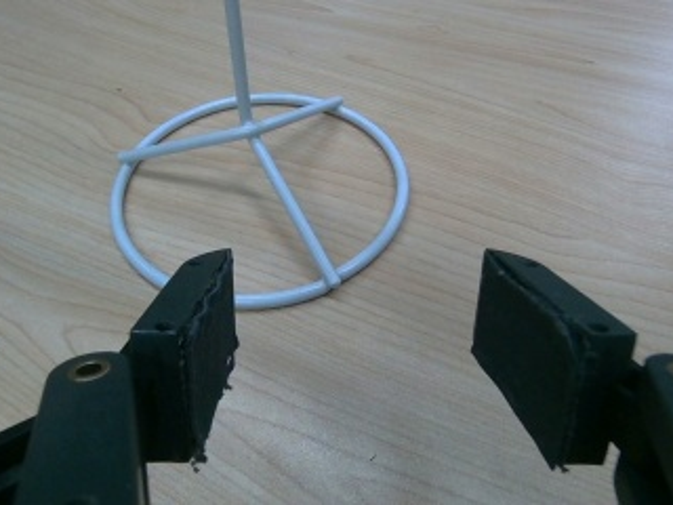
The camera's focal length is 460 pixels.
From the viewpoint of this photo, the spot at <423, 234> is 198 mm away.
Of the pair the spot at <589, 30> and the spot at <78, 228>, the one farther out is the spot at <589, 30>.
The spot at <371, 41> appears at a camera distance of 298 mm.
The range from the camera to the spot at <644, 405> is 67 mm.
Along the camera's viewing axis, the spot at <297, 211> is 185 mm out.
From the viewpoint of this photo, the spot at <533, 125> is 245 mm away.
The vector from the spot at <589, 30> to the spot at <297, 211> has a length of 258 mm.
